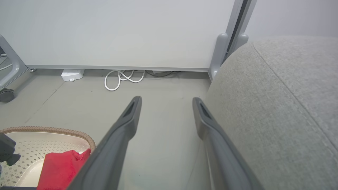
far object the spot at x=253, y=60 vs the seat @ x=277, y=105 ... spot at x=253, y=60
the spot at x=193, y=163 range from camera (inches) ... 15
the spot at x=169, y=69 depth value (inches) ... 24
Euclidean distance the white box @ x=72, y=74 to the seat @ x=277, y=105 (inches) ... 32
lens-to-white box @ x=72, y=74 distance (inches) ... 26
